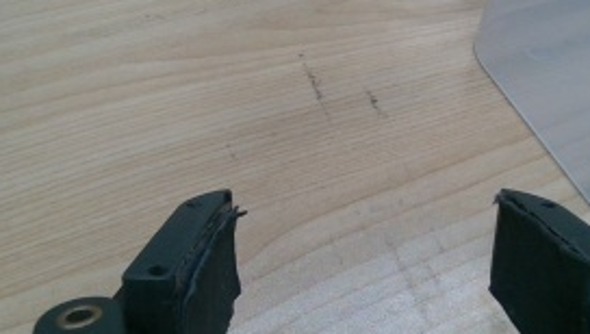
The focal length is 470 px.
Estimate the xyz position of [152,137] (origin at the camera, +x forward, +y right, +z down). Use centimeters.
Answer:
(19.8, -5.8, -1.2)

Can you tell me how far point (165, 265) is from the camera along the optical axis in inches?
2.91

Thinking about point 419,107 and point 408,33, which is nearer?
point 419,107

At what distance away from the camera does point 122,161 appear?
19.2 cm

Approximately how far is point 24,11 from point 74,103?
72 millimetres

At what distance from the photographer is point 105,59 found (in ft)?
0.738

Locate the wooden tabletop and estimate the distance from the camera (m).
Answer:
(183,76), 0.216 m

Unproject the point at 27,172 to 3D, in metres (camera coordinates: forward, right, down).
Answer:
(0.191, -0.106, 0.002)

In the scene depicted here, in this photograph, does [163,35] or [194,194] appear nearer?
[194,194]

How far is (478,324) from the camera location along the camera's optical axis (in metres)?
0.148

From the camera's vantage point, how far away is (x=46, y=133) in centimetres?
20.2

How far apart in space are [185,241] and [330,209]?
0.099 metres

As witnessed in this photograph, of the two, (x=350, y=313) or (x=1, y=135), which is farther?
(x=1, y=135)

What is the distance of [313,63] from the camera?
0.217m

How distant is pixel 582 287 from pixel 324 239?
0.343 ft

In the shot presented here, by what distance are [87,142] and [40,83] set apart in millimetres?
44

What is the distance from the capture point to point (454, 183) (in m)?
0.178

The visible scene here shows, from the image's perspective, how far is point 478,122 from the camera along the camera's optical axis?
19.3 cm
